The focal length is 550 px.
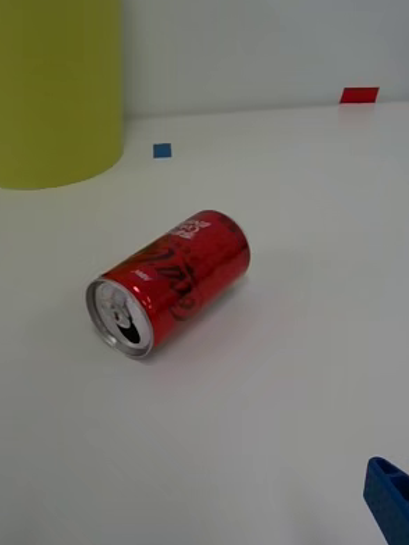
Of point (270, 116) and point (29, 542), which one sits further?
point (270, 116)

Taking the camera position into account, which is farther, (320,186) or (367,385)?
(320,186)

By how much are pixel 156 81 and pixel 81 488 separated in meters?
0.522

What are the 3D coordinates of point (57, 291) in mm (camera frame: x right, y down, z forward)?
(-103, 13, 377)

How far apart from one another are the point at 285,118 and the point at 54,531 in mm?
551

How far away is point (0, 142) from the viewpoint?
0.488 metres

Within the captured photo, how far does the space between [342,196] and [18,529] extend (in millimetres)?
382

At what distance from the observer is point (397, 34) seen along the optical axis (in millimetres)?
664

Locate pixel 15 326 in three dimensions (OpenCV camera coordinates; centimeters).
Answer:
(-12.2, 3.5, 34.6)

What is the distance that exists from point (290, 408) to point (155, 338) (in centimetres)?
8.2

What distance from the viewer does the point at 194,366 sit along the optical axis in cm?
31.5

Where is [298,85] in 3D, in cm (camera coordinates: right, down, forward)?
(11.0, -22.1, 68.3)

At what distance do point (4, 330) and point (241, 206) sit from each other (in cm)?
23.3

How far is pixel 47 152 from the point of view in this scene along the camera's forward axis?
497 millimetres

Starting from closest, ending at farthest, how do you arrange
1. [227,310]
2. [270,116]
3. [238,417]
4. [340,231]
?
[238,417]
[227,310]
[340,231]
[270,116]

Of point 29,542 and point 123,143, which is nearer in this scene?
point 29,542

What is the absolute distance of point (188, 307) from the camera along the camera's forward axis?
31.9 centimetres

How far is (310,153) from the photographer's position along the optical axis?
0.580 meters

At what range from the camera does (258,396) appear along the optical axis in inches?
11.63

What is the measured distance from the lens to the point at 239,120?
664mm

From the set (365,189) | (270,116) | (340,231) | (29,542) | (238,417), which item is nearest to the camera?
(29,542)

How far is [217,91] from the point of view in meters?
0.672

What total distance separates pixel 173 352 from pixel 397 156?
0.360m
